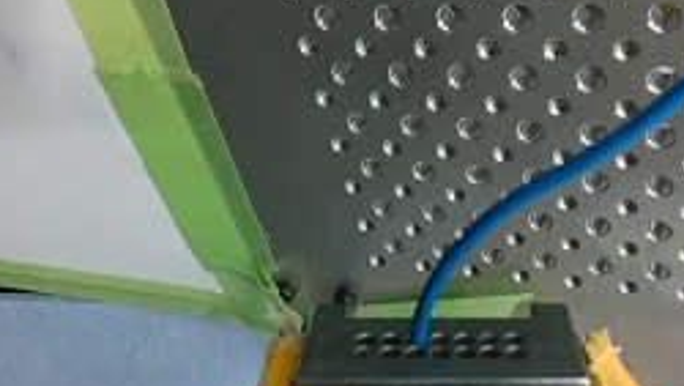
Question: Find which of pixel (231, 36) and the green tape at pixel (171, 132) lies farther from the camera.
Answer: The green tape at pixel (171, 132).

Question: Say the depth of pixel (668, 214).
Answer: About 26.6 cm.

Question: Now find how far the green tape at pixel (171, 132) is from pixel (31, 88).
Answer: About 6.1 cm.

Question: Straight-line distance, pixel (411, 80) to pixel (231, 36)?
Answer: About 6.4 cm.

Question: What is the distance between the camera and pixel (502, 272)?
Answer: About 31.7 cm.

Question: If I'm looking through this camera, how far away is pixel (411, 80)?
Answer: About 27.0 cm.

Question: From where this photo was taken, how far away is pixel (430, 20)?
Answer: About 25.1 cm.

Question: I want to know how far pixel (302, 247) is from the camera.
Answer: About 35.4 cm.

